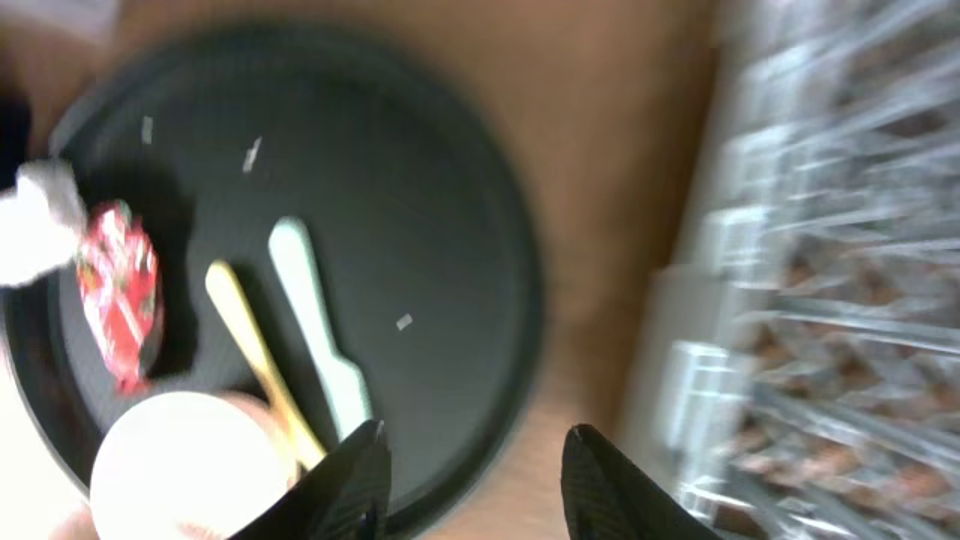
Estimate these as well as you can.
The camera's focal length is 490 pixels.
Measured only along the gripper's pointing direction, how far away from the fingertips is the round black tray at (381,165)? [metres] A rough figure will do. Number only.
0.25
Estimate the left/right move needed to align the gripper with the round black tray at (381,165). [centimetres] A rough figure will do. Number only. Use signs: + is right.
-6
